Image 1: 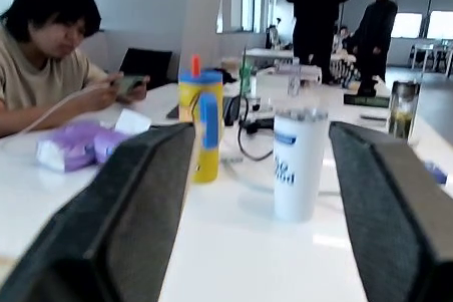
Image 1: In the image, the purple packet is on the left.
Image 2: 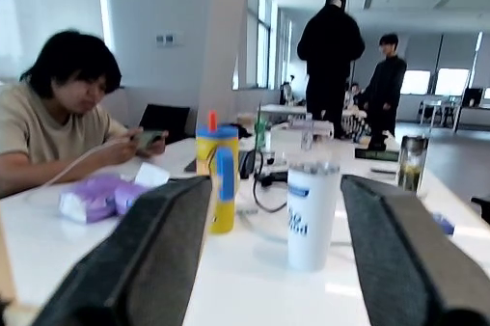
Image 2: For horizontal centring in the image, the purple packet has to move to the right.
